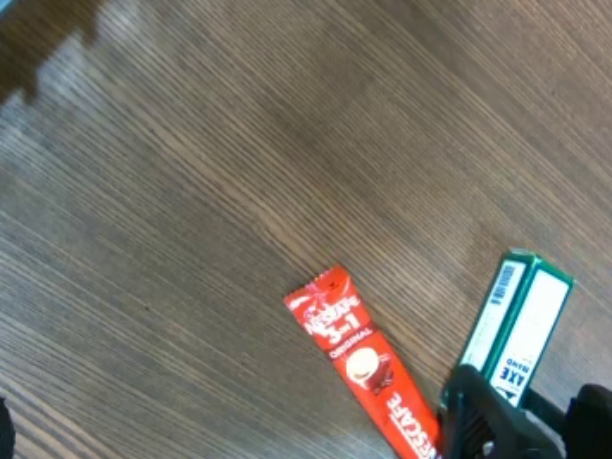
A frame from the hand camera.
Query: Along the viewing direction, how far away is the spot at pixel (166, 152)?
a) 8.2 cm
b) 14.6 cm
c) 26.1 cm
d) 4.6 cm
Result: c
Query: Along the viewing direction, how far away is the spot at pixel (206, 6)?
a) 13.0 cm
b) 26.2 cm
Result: b
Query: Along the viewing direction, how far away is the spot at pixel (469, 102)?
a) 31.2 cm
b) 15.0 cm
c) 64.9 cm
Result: a
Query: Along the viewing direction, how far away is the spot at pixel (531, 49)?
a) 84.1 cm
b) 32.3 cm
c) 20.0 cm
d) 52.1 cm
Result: b
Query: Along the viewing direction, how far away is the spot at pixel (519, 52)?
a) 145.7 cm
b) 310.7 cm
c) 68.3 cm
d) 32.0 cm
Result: d
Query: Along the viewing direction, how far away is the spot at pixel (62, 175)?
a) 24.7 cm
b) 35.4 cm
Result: a
